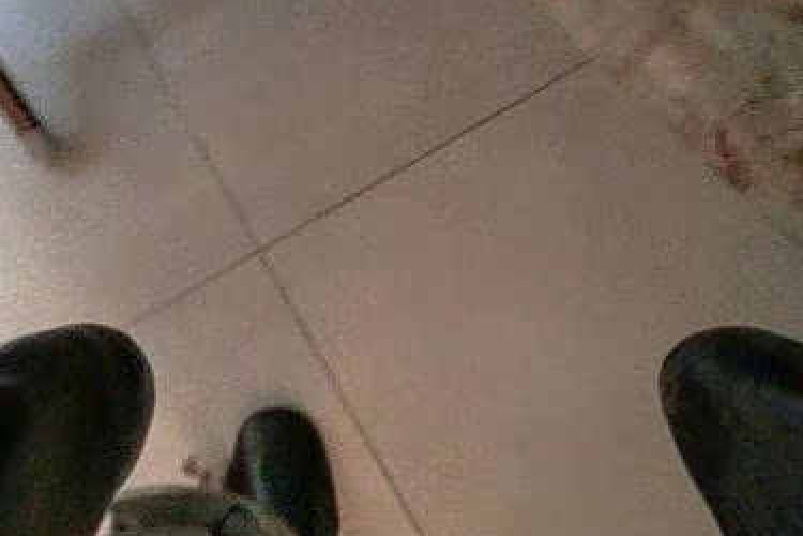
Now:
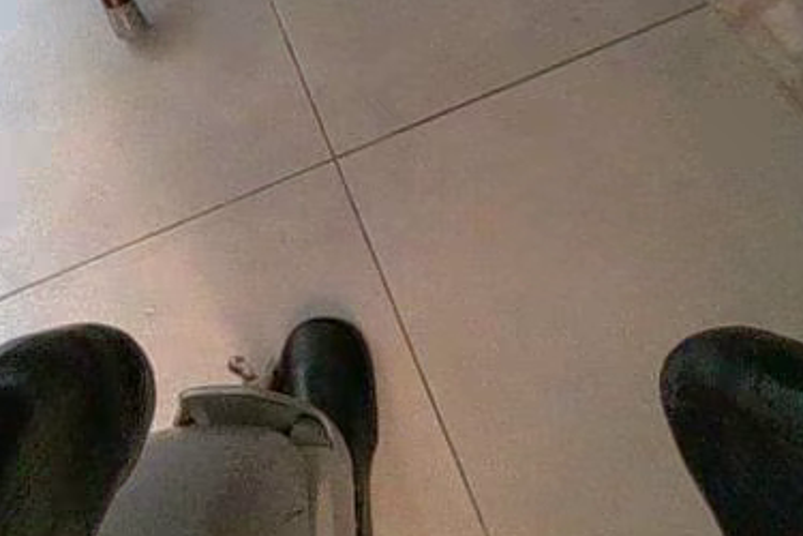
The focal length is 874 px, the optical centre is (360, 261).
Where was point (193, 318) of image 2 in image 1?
hidden
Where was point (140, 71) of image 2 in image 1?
[58, 191]
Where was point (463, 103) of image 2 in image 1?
[377, 181]
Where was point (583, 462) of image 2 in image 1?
[542, 513]
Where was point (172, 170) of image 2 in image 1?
[102, 282]
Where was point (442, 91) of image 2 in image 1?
[355, 172]
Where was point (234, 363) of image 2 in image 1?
[188, 463]
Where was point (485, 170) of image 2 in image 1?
[407, 242]
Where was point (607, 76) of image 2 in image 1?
[509, 138]
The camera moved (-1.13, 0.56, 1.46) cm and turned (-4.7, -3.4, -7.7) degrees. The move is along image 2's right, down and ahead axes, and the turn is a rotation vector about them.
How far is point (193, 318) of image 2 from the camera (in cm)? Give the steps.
Same point in image 1: hidden, so can't triangulate
Depth by eye ≈ 65.0 cm
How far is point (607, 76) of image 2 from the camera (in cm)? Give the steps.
Same point in image 1: (509, 138)
Lens distortion: small
Without the rotation = (509, 138) rotated by (4.7, 3.4, 7.7) degrees = (586, 87)
Shift in x = 586 - 607 = -21 px
Pixels from centre = 586 - 360 = 226 px
Depth = (focal length * move right - pixels from centre * move ahead) / shift = (874 * (-1.13) - 226 * 1.46) / (-21) = (-987.62 - 329.96) / (-21) = -1317.58 / (-21) = 62.7 cm
